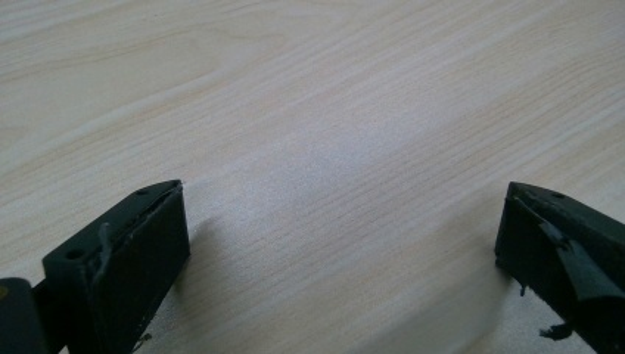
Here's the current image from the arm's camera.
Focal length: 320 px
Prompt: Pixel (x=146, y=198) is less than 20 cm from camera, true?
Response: Yes.

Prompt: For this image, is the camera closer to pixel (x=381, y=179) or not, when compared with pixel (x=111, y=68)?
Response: Yes.

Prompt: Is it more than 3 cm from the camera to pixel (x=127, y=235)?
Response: Yes.

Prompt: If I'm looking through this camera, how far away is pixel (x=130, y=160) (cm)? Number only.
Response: 11.7

